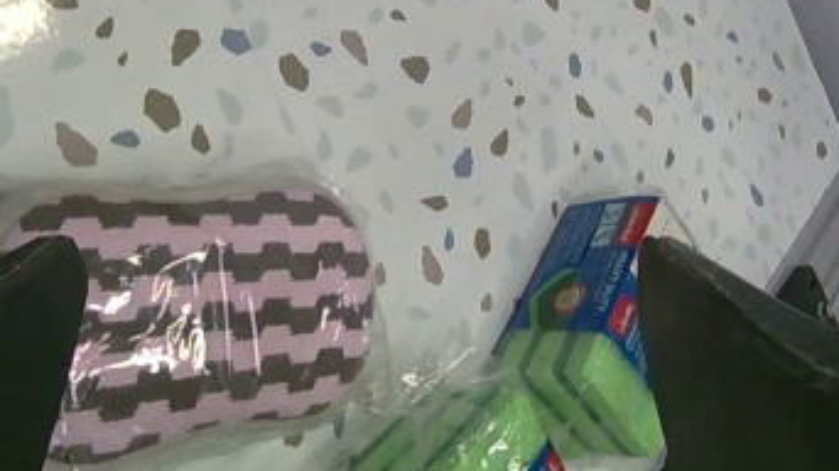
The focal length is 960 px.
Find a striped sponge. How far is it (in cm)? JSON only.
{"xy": [592, 393], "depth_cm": 45.0}
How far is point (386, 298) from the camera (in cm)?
45.2
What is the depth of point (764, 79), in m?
0.745
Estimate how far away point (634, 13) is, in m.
0.641
